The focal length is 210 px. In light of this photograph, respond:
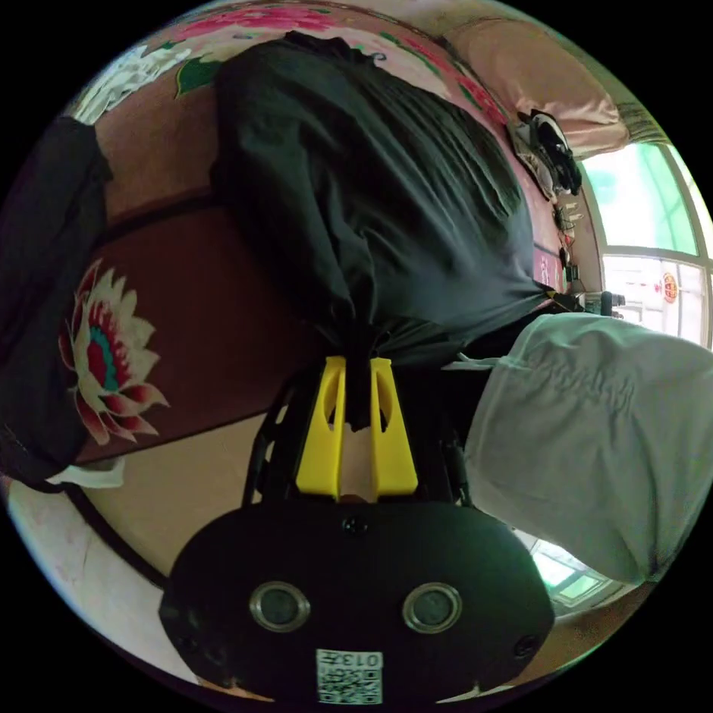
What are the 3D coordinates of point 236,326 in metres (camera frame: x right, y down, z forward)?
(-0.110, -0.028, 0.177)

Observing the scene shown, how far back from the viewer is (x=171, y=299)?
0.143m

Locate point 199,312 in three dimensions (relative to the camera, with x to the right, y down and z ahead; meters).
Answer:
(-0.139, -0.040, 0.158)

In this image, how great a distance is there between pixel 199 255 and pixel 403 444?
0.212 metres

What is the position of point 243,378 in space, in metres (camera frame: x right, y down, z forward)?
(-0.109, 0.021, 0.187)

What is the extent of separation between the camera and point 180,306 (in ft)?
0.487

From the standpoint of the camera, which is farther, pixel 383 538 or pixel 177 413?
pixel 177 413

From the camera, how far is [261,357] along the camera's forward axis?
19.2 cm

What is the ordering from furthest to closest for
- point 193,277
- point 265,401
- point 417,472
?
point 265,401 > point 193,277 > point 417,472

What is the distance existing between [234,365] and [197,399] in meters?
0.051

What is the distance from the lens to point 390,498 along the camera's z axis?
59 mm

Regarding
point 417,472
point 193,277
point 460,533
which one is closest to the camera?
point 460,533

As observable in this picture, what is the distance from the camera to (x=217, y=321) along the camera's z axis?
167 millimetres

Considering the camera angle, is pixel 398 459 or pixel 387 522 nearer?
pixel 387 522

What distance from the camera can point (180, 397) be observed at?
0.159m

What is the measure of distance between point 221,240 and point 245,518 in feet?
0.670

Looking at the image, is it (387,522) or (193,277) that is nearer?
(387,522)

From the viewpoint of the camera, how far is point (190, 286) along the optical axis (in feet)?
0.490

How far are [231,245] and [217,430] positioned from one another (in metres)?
0.179

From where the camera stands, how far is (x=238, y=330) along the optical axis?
17.8 cm

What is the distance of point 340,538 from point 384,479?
0.025m

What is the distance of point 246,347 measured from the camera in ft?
0.605

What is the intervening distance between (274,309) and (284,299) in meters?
0.014
